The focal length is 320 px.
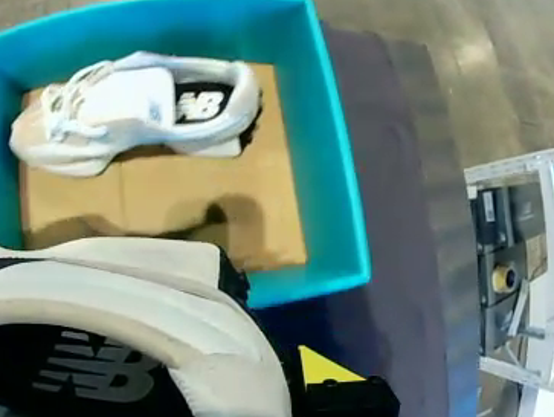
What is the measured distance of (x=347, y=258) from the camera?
0.296 m

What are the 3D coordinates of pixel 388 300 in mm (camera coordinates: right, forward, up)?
(162, 434, -131)

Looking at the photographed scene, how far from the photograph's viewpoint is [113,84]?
266mm

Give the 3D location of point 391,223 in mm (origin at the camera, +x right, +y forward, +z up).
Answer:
(166, 446, -21)

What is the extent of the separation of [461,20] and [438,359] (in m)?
2.329

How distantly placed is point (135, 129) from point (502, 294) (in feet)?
4.476

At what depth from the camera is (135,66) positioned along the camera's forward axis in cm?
26.4

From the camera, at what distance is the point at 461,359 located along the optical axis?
47.2 cm

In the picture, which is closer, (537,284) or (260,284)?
(260,284)

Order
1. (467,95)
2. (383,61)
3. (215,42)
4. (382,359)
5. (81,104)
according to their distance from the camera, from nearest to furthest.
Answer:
(81,104) → (215,42) → (382,359) → (383,61) → (467,95)

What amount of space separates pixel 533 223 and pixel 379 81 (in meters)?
0.984

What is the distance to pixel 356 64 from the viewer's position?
46.0cm

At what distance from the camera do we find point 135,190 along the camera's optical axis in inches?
13.83

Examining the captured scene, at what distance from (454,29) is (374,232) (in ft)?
6.812

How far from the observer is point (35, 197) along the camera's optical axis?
31.3 cm

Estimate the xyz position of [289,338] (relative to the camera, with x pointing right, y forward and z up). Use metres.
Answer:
(0.016, 0.388, -0.166)

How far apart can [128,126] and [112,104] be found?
0.135 feet

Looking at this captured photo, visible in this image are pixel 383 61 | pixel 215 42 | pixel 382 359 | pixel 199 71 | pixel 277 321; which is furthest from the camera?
pixel 383 61

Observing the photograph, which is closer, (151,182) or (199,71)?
(199,71)

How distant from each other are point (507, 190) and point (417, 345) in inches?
31.94

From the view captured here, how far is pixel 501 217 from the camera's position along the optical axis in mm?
927

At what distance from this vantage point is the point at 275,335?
1.260 feet
